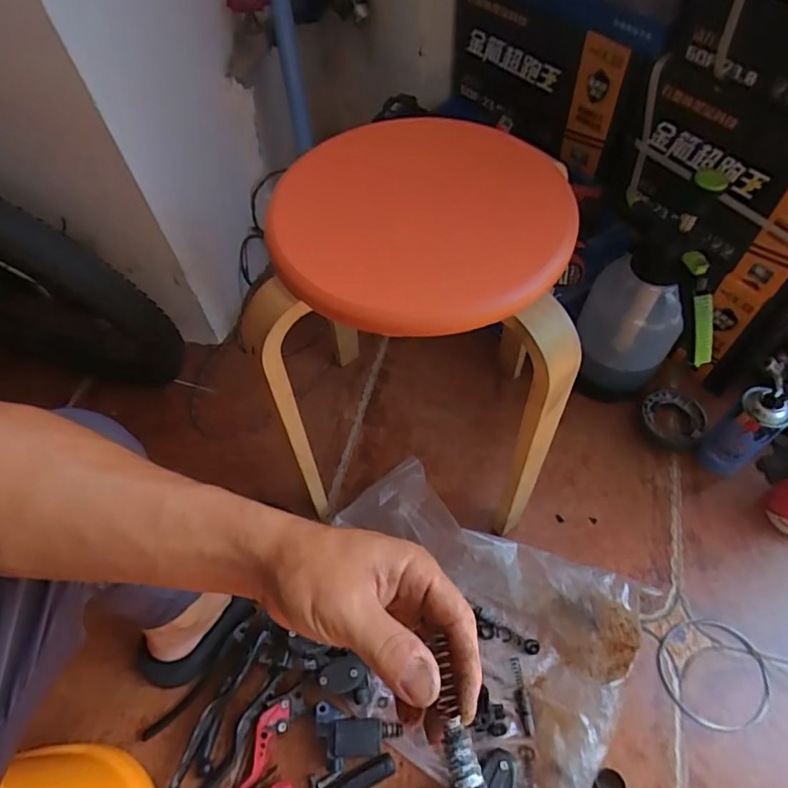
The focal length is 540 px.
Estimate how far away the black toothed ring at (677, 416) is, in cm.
86.4
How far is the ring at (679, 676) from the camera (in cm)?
67.1
